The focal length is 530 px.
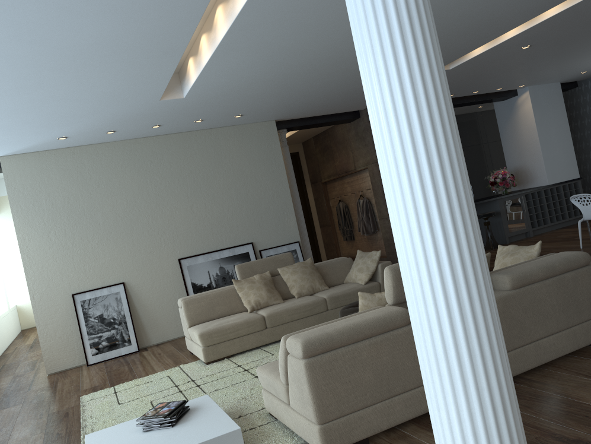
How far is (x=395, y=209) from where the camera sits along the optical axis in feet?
3.45

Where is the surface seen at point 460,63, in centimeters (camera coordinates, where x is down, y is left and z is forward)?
(-222, -232, 740)

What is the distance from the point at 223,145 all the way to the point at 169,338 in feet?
9.92

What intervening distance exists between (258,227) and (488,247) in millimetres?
4634

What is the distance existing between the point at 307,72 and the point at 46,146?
12.0 feet

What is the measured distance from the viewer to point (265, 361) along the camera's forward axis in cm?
529

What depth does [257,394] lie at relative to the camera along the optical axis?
4325mm

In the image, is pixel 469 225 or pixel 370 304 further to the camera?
pixel 370 304

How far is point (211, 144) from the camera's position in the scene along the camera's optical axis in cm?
812

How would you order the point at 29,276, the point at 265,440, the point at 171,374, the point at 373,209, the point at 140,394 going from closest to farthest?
the point at 265,440 < the point at 140,394 < the point at 171,374 < the point at 29,276 < the point at 373,209

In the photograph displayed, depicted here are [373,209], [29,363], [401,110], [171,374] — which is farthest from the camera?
[373,209]

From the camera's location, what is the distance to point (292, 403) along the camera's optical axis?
3238mm

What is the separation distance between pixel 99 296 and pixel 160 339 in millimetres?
1063

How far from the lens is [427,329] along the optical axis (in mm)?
1032

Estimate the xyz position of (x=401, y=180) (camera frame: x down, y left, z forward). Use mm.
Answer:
(-80, -207, 1027)

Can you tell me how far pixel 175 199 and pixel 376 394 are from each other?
545 centimetres

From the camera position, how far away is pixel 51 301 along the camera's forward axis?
711 cm

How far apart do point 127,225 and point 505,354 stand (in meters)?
7.11

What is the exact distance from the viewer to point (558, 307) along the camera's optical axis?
145 inches

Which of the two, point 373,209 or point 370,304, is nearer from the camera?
point 370,304

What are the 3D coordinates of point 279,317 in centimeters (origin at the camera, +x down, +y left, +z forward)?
(109, 18, 600)

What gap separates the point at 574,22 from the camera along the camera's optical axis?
6480mm

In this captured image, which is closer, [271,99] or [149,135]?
[271,99]
